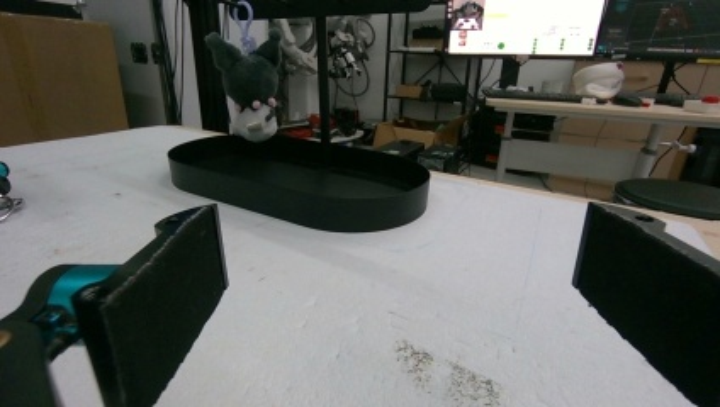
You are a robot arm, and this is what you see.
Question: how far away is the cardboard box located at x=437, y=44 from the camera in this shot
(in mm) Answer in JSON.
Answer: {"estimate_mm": 2981}

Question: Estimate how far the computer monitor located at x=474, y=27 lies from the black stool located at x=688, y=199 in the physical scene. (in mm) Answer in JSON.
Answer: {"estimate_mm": 1028}

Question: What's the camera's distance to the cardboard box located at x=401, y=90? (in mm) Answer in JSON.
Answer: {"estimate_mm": 3081}

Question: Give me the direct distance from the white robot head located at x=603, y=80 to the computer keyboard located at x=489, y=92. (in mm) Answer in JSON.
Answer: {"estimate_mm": 464}

